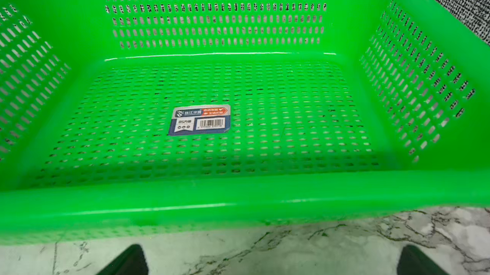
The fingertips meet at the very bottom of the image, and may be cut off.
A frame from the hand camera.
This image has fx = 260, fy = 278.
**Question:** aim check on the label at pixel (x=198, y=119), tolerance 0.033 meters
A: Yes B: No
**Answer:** B

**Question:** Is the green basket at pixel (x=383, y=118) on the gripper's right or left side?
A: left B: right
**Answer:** B

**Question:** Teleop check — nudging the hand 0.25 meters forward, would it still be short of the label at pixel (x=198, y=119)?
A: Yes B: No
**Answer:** B

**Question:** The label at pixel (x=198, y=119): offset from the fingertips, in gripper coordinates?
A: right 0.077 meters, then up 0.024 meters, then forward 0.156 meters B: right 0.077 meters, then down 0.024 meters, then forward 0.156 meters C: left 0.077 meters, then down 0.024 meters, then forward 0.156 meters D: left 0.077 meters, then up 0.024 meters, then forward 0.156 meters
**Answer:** C

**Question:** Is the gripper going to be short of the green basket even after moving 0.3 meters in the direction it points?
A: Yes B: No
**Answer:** B

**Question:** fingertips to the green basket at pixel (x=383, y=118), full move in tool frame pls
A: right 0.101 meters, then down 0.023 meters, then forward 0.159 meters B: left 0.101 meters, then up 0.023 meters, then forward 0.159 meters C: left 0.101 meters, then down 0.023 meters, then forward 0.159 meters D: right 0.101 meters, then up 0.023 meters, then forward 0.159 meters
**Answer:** A

